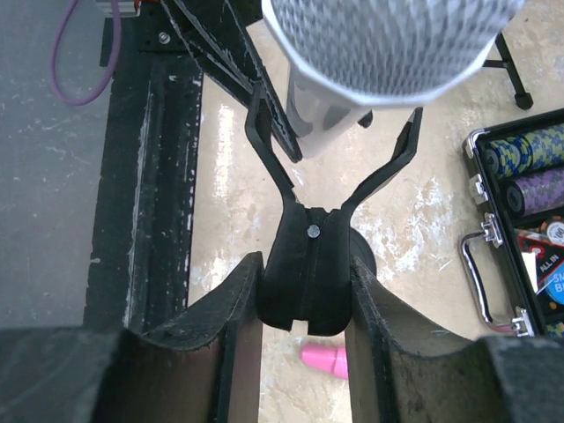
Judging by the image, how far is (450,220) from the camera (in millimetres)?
402

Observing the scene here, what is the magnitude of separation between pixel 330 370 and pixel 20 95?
0.488m

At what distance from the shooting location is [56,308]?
1.424 ft

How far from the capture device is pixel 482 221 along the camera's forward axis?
1.301 feet

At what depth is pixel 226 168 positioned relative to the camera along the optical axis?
44.5 centimetres

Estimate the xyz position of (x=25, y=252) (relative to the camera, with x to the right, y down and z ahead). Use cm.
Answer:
(-29.1, 4.7, 45.1)

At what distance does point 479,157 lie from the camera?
374mm

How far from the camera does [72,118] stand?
1.555 ft

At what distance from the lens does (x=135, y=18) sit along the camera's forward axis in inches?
19.22

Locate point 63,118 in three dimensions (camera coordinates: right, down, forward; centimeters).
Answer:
(-26.0, -11.1, 47.5)

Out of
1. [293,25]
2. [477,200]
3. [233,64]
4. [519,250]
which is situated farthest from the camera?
[477,200]

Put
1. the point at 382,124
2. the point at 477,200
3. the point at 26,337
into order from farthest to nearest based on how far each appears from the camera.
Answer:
1. the point at 382,124
2. the point at 477,200
3. the point at 26,337

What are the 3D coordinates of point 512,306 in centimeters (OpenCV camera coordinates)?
(23.3, 9.6, 36.8)

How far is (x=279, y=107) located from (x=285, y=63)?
1.017ft

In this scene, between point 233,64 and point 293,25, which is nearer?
point 293,25

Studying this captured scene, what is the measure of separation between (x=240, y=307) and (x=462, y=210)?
370 mm

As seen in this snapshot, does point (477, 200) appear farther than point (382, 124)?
No

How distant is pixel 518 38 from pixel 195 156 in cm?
40.2

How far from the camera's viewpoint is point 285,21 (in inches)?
2.67

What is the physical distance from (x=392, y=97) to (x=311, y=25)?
0.020 m

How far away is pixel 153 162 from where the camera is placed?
454 millimetres

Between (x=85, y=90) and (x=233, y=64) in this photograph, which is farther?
(x=85, y=90)
